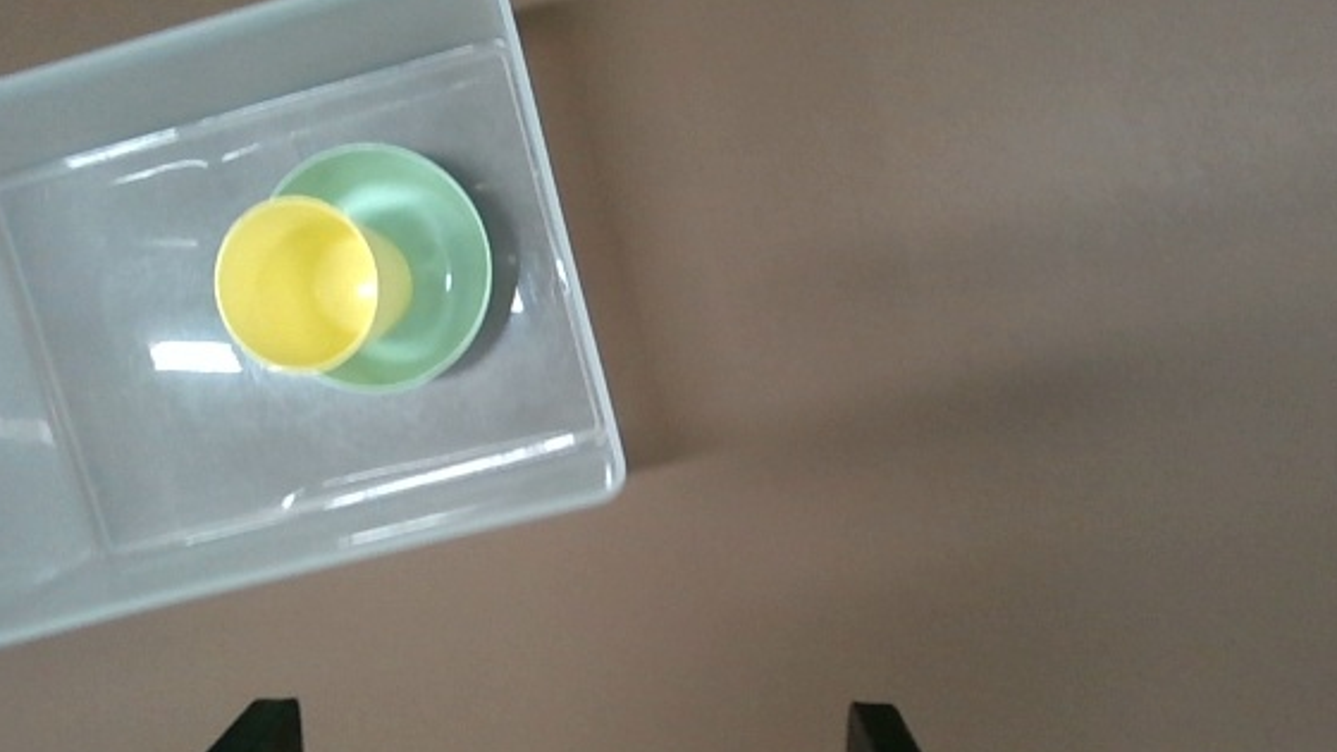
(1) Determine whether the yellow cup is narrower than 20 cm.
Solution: Yes
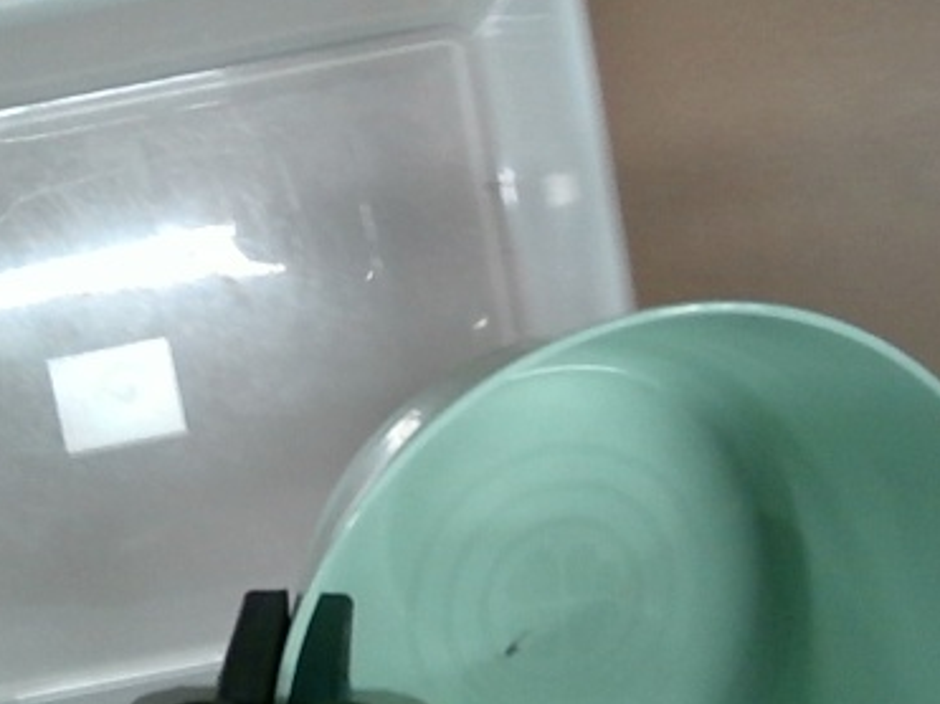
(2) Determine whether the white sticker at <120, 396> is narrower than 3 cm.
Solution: No
